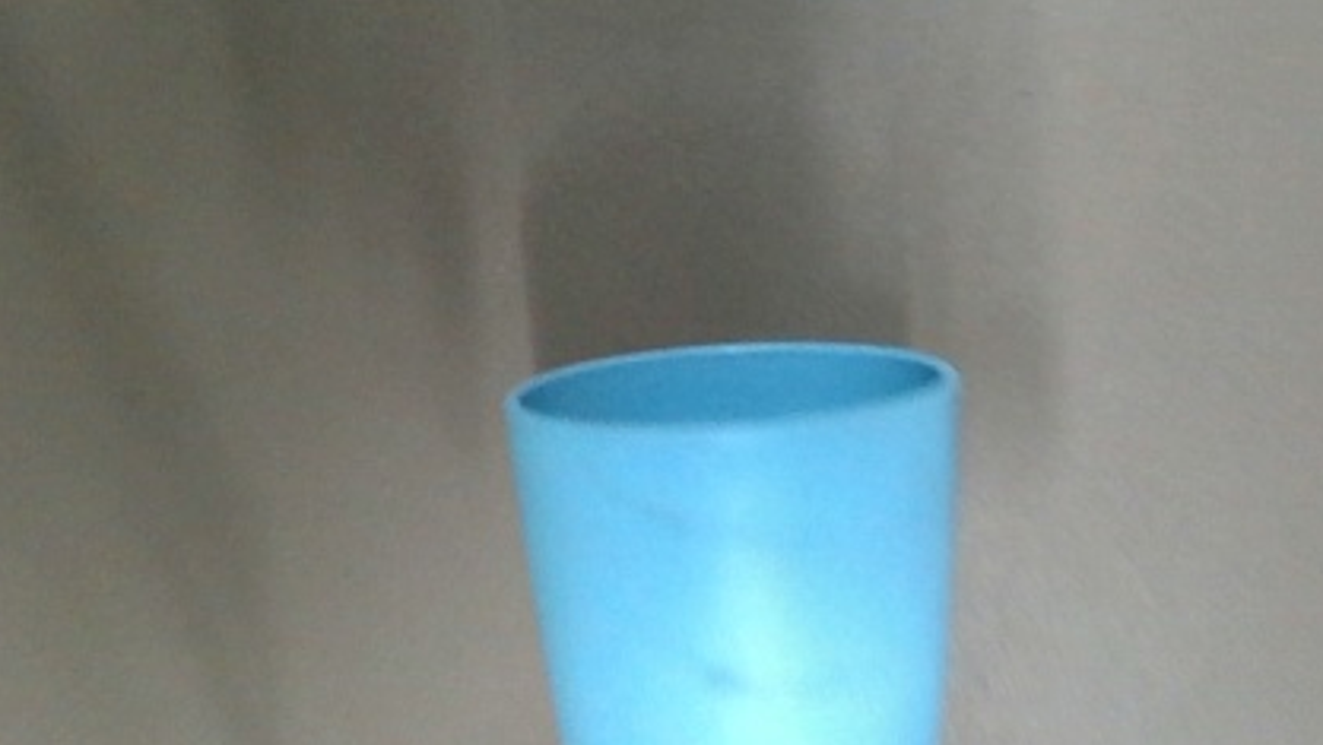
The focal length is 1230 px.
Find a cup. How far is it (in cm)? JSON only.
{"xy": [740, 505], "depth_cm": 17.0}
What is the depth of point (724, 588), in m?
0.17
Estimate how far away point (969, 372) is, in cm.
24.8
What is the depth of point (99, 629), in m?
0.25
